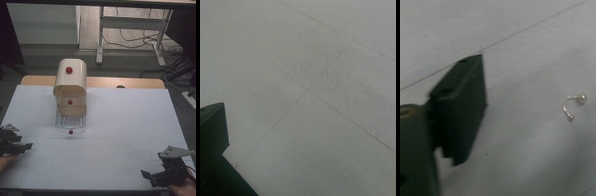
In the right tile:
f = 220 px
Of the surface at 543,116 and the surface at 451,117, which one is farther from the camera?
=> the surface at 543,116
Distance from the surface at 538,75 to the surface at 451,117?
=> 6.1 cm
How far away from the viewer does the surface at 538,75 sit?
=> 12.1 cm
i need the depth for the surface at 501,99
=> 11.9 cm
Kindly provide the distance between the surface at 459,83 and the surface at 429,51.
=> 5.2 cm
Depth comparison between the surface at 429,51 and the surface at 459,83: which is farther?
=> the surface at 429,51
